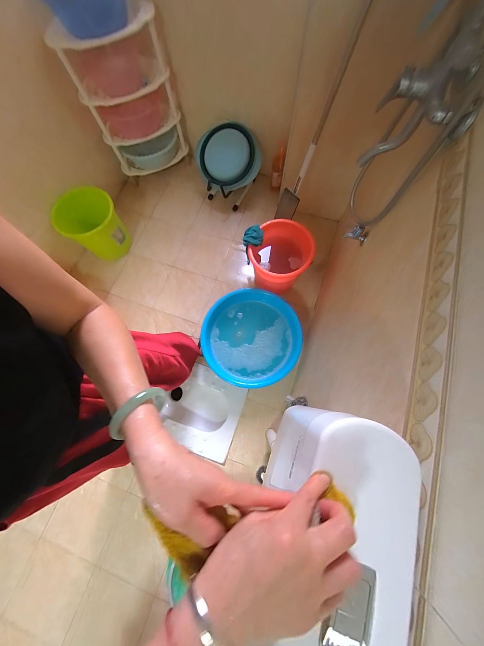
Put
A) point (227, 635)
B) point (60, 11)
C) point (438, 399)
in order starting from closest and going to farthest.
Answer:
point (227, 635)
point (438, 399)
point (60, 11)

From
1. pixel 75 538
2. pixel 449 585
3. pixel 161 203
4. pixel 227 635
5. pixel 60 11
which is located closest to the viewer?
pixel 227 635

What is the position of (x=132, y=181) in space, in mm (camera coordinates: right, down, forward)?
(-744, -962, 1512)

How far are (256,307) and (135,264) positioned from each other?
845 mm

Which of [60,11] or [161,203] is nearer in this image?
[60,11]

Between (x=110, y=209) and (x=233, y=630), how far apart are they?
152.1cm

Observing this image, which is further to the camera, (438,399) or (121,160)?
(121,160)

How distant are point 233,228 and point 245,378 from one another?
987 mm

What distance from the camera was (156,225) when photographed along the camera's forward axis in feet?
4.87

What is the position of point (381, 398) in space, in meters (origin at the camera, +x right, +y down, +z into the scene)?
(0.257, 0.139, 0.409)

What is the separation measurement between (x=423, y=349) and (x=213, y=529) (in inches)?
14.05

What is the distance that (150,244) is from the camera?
4.741 feet

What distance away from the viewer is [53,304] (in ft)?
0.77

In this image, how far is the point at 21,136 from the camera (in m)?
1.06

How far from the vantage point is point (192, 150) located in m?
1.63

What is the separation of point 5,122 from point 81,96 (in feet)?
1.20

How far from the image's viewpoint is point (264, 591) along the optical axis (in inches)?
6.47

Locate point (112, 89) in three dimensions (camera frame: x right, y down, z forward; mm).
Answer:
(-696, -1250, 1189)

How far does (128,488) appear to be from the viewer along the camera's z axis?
1.07m

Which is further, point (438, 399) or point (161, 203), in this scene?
point (161, 203)

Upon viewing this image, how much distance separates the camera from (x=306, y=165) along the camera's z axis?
3.204ft

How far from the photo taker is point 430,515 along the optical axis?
9.51 inches

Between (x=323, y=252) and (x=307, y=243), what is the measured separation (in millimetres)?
293
